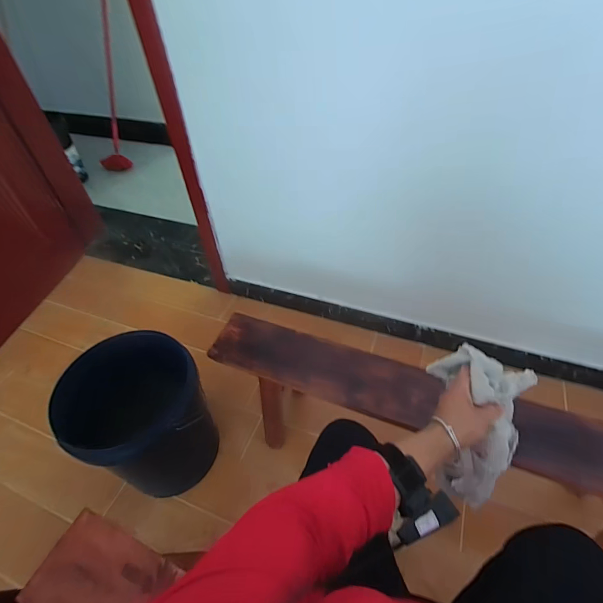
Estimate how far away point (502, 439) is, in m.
0.447
